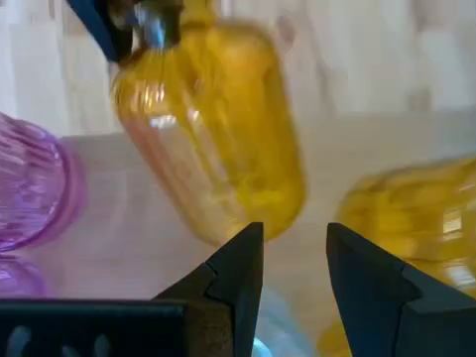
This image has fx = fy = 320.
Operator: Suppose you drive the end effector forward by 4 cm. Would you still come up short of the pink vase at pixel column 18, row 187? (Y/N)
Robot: N
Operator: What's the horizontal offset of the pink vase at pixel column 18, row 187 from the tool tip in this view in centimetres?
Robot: 10.9 cm left
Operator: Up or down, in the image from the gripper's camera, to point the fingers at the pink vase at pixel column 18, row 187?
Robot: Up
